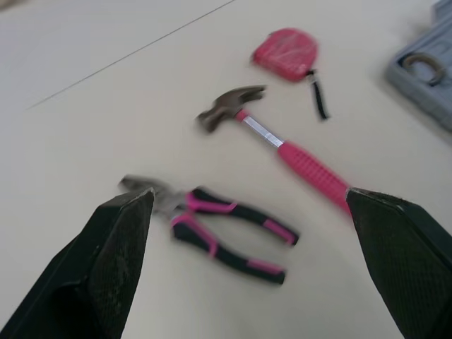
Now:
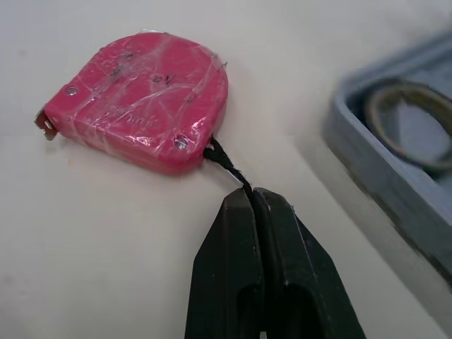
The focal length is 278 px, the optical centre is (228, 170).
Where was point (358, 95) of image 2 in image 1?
[399, 60]
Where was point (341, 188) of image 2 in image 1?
[396, 96]
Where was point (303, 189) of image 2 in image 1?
[382, 98]
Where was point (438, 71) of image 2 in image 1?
[430, 45]
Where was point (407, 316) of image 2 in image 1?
[424, 132]
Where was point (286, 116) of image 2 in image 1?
[369, 72]
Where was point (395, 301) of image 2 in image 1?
[419, 128]
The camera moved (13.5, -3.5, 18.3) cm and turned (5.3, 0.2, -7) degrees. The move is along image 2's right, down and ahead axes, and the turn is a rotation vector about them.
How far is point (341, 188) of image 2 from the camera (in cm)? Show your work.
Same point in image 1: (396, 96)
Lens distortion: small
With the camera's turn undone = (396, 96) rotated by (-5.3, -0.2, 7) degrees = (398, 143)
Shift in x = 398 - 341 = 57 px
Pixels from centre = 398 - 228 = 170 px
Depth = (focal length * move right - pixels from centre * move ahead) / shift = (278 * 13.5 - 170 * 18.3) / 57 = (3753 - 3111) / 57 = 642 / 57 = 11.3 cm
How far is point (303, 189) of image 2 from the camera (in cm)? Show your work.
Same point in image 1: (382, 98)
Lens distortion: small
With the camera's turn undone = (382, 98) rotated by (-5.3, -0.2, 7) degrees = (384, 144)
Shift in x = 384 - 303 = 81 px
Pixels from centre = 384 - 228 = 156 px
Depth = (focal length * move right - pixels from centre * move ahead) / shift = (278 * 13.5 - 156 * 18.3) / 81 = (3753 - 2854.8) / 81 = 898.2 / 81 = 11.1 cm
